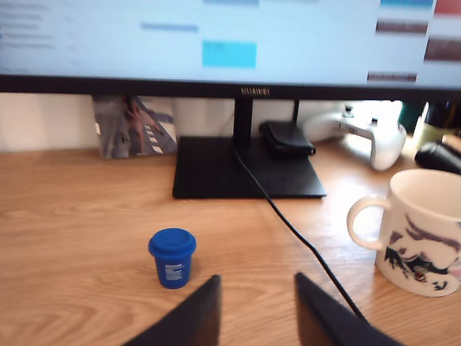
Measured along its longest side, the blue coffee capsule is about 4.7 centimetres.
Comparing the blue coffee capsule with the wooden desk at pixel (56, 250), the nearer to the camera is the blue coffee capsule.
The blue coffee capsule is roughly 2.8 centimetres across.
